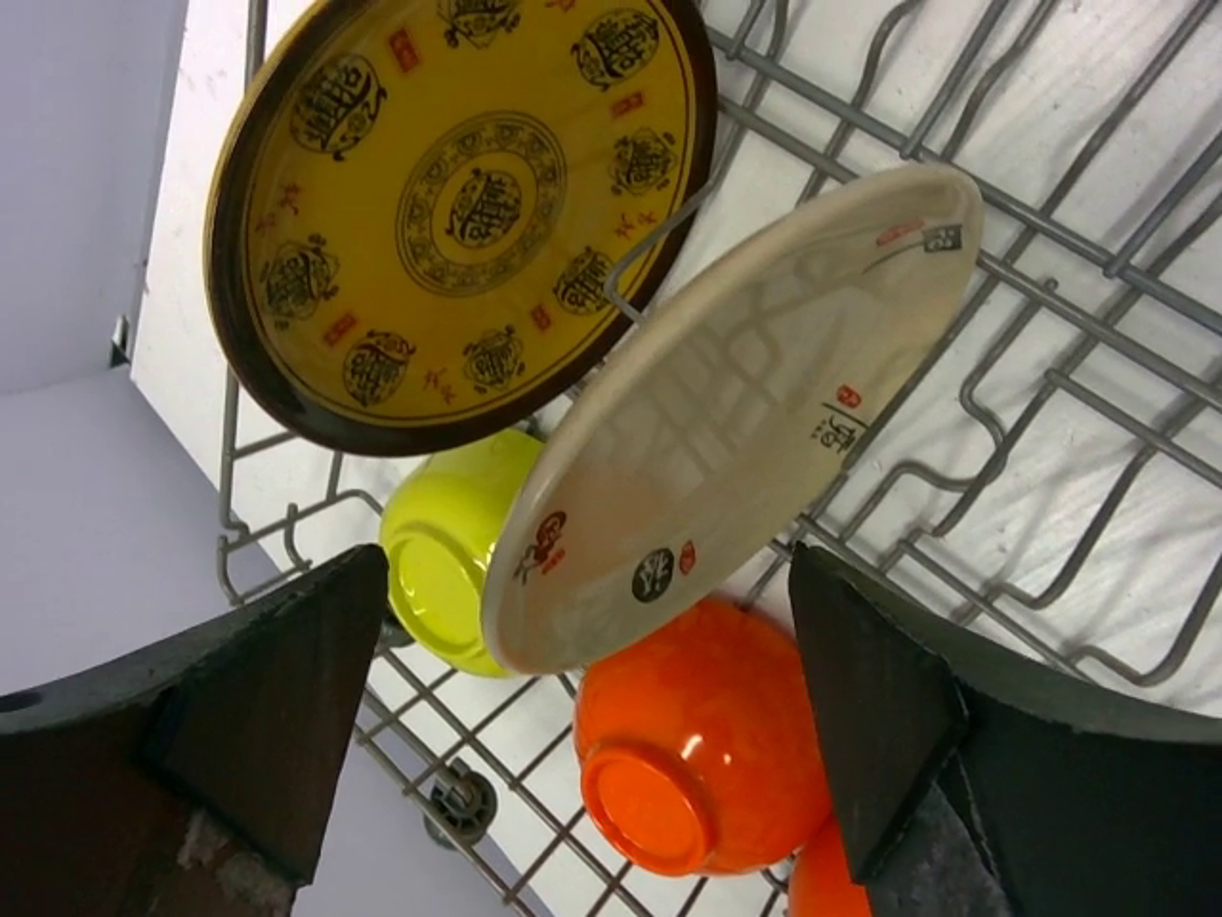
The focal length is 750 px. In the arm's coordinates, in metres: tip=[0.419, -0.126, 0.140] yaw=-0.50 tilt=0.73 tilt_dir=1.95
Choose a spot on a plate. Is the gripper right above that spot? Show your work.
Plate: pixel (718, 421)
Going straight down, the gripper lands at: (758, 456)
Gap right in the picture ~ 0.000 m
Gap up in the picture ~ 0.018 m
Picture right, in the arm's axes = (cos(yaw), sin(yaw)) = (cos(-0.50), sin(-0.50)) = (0.878, -0.479)
Picture up, in the arm's axes = (-sin(yaw), cos(yaw)) = (0.479, 0.878)
Move = gap right * picture right + gap up * picture up = 0.000 * (0.878, -0.479) + 0.018 * (0.479, 0.878) = (0.009, 0.016) m
New position = tip + move = (0.419, -0.126) + (0.009, 0.016) = (0.428, -0.110) m
Distance to move = sqrt(0.009**2 + 0.016**2) = 0.018 m
Lined up (within 0.02 m)? 0.018 < 0.02, so yes
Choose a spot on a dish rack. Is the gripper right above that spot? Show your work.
Dish rack: pixel (443, 778)
Going straight down, the gripper lands at: (758, 456)
Gap right in the picture ~ -0.122 m
Gap up in the picture ~ -0.171 m
Picture right, in the arm's axes = (cos(yaw), sin(yaw)) = (cos(-0.50), sin(-0.50)) = (0.878, -0.479)
Picture up, in the arm's axes = (-sin(yaw), cos(yaw)) = (0.479, 0.878)
Move = gap right * picture right + gap up * picture up = -0.122 * (0.878, -0.479) + (-0.171) * (0.479, 0.878) = (-0.189, -0.092) m
New position = tip + move = (0.419, -0.126) + (-0.189, -0.092) = (0.230, -0.218) m
Distance to move = sqrt((-0.189)**2 + (-0.092)**2) = 0.210 m
Lined up (within 0.02 m)? 0.210 >= 0.02, so no
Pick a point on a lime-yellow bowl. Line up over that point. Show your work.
Lime-yellow bowl: pixel (443, 520)
Going straight down, the gripper lands at: (758, 456)
Gap right in the picture ~ -0.121 m
Gap up in the picture ~ -0.051 m
Picture right, in the arm's axes = (cos(yaw), sin(yaw)) = (cos(-0.50), sin(-0.50)) = (0.878, -0.479)
Picture up, in the arm's axes = (-sin(yaw), cos(yaw)) = (0.479, 0.878)
Move = gap right * picture right + gap up * picture up = -0.121 * (0.878, -0.479) + (-0.051) * (0.479, 0.878) = (-0.131, 0.013) m
New position = tip + move = (0.419, -0.126) + (-0.131, 0.013) = (0.288, -0.113) m
Distance to move = sqrt((-0.131)**2 + 0.013**2) = 0.132 m
Lined up before the move (within 0.02 m)? 0.132 >= 0.02, so no
